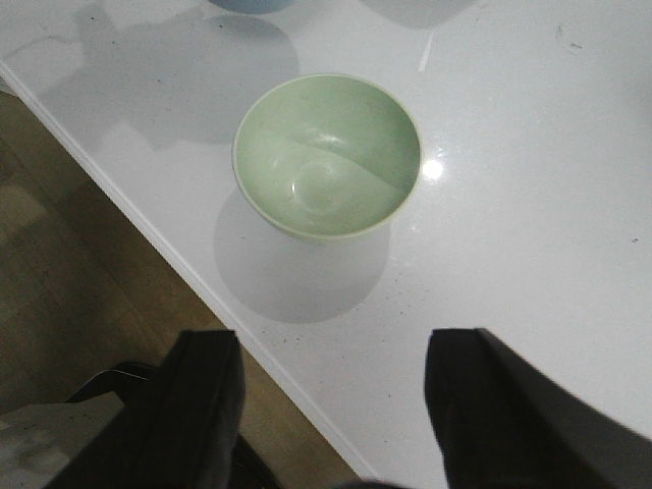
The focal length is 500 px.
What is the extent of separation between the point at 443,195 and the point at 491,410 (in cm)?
33.0

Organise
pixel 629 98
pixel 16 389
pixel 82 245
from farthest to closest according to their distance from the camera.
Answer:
pixel 82 245
pixel 16 389
pixel 629 98

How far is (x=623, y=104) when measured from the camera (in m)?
0.45

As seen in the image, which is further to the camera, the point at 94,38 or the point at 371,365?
the point at 94,38

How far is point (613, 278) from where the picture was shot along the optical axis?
0.38 m

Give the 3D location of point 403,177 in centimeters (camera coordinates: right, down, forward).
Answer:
(5.7, -3.9, 35.3)

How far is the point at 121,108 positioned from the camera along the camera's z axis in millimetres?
430

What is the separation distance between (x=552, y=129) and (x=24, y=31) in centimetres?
47.9

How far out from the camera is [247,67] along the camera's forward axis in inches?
17.72

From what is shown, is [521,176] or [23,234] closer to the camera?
[521,176]

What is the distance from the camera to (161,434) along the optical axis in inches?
3.16

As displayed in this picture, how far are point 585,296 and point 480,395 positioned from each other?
1.082ft

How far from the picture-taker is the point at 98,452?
7.7cm

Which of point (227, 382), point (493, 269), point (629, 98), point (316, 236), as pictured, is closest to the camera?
point (227, 382)

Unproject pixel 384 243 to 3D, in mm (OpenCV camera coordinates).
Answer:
(48, 9, 386)

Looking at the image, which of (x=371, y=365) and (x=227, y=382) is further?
(x=371, y=365)

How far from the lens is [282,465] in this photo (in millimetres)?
991

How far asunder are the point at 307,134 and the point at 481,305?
184 millimetres

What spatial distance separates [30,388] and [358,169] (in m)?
0.95

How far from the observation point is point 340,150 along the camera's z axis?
39.7 cm

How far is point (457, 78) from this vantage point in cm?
45.2

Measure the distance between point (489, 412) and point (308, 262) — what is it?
0.968 feet

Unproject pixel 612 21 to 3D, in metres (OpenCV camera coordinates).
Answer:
(0.277, -0.201, 0.483)
